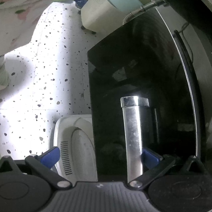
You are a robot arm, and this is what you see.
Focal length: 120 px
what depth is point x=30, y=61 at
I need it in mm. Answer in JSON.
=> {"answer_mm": 362}
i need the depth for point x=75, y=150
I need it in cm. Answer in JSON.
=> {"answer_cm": 29.3}
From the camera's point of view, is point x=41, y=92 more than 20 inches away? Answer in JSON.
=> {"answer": false}
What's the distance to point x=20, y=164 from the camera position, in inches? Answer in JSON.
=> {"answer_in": 2.7}
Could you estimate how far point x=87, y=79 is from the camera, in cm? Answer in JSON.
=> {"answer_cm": 52.1}
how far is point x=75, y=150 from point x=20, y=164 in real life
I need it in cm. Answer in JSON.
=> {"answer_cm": 23.6}
